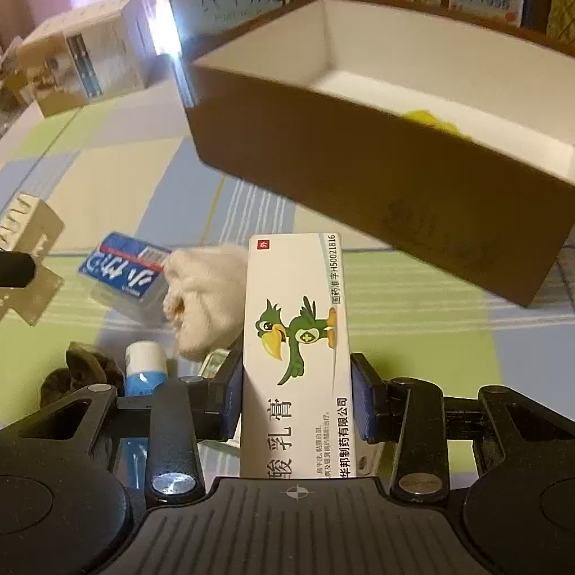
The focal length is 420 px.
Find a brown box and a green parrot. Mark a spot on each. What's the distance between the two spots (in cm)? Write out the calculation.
Brown box: at (296, 99), depth: about 27.7 cm
Green parrot: at (305, 330), depth: about 13.9 cm
Offset across the image: about 13.5 cm
Depth offset = 27.7 - 13.9 = 13.8 cm
Straight-line distance = sqrt(offset across the image^2 + depth offset^2) = sqrt(13.5^2 + 13.8^2) = 19.3 cm
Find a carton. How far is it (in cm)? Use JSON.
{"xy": [89, 53], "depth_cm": 49.5}
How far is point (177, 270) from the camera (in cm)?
26.0
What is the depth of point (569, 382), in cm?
23.5
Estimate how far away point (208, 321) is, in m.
0.24
